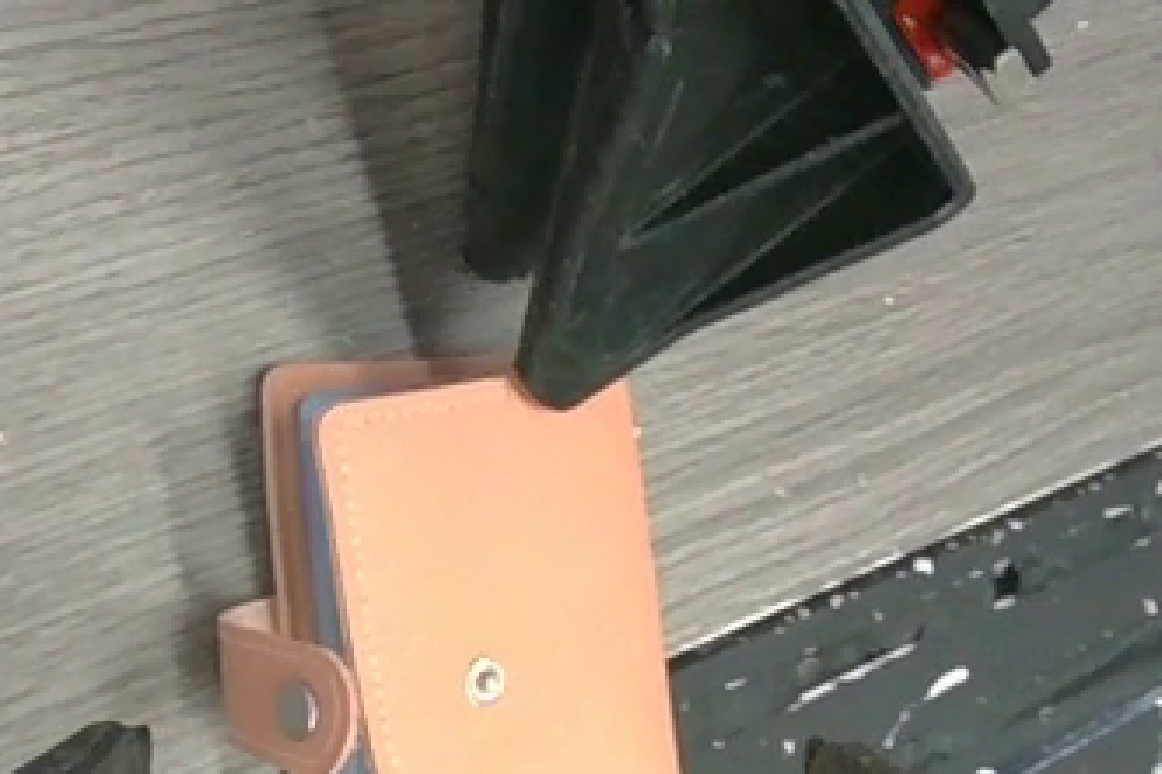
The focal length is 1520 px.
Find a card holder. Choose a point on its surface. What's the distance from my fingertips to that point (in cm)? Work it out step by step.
Where the fingertips would meet: pixel (470, 772), depth ≈ 14.9 cm
Card holder: pixel (439, 667), depth ≈ 26.1 cm
Forward = object depth - fingertip depth = 26.1 - 14.9 = 11.2 cm
Right of the fingertips ≈ -0.7 cm
Down from the fingertips ≈ -0.5 cm
Straight-line distance = √(forward² + right² + down²) = √(11.2² + (-0.7)² + (-0.5)²) = 11.2 cm
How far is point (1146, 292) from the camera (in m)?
0.39
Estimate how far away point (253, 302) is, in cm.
27.7
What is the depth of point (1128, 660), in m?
0.39
